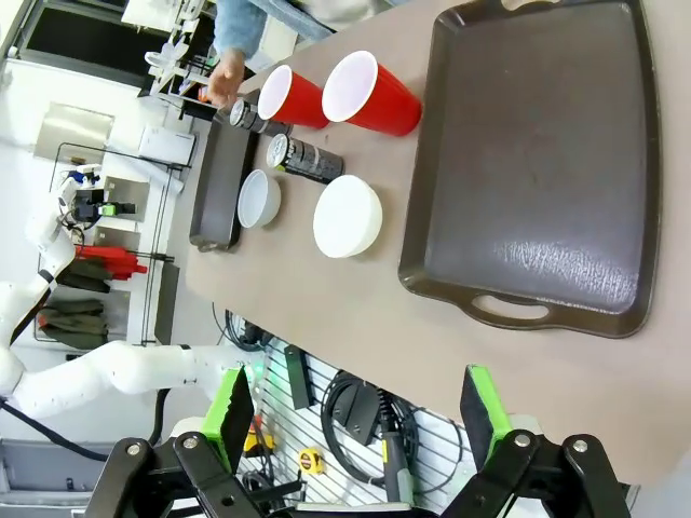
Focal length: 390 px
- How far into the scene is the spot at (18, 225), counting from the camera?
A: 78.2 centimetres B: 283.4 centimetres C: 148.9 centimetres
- B
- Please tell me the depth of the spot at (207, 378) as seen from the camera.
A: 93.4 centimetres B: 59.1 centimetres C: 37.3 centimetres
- A
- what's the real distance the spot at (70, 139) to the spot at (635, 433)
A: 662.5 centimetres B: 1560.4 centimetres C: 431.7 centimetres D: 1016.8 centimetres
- C
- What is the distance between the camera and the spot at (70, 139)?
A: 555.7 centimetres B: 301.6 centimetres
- B
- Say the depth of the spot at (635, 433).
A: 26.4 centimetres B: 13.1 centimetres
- A
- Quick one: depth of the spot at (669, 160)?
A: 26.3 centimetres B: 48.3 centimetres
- A
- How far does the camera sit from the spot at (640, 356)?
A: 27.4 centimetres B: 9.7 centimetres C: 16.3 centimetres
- A
